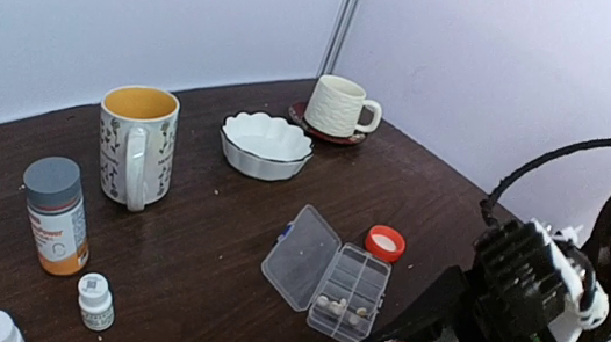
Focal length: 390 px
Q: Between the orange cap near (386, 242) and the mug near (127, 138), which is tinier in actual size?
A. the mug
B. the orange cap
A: B
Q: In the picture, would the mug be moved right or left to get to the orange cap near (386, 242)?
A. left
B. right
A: B
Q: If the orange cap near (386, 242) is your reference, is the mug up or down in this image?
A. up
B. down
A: A
